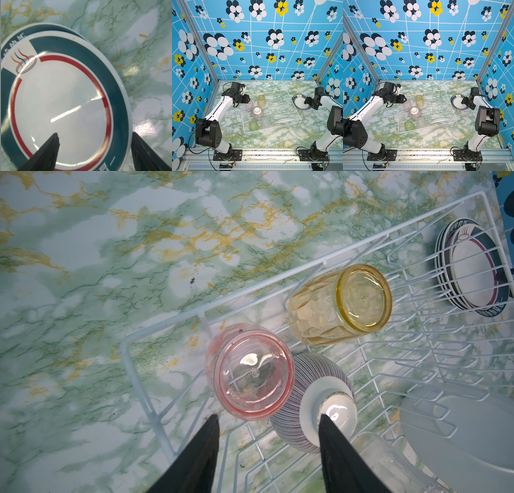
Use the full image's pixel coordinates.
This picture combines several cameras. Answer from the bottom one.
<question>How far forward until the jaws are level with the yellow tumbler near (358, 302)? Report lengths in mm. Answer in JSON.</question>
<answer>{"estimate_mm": 95}</answer>
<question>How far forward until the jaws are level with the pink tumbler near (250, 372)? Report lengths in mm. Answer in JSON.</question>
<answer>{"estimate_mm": 43}</answer>
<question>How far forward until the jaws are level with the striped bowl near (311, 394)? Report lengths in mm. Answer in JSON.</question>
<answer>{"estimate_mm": 77}</answer>
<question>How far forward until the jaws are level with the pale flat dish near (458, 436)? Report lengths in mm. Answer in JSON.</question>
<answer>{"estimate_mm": 84}</answer>
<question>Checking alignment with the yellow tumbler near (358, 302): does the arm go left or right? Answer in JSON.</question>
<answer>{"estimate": "right"}</answer>
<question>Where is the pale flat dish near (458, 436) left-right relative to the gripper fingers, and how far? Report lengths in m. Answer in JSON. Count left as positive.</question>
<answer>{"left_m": -0.252}</answer>
